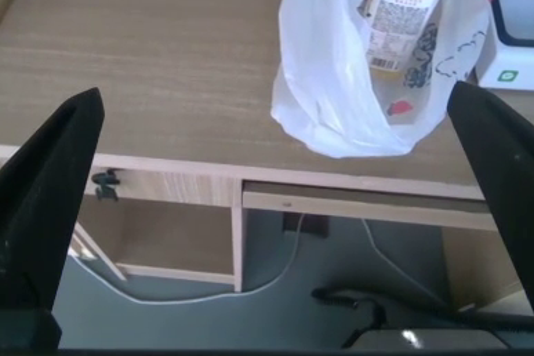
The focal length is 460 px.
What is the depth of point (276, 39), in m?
0.535
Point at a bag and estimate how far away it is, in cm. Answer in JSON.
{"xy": [347, 123], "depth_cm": 36.1}
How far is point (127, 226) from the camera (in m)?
0.997
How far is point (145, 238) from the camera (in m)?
0.986
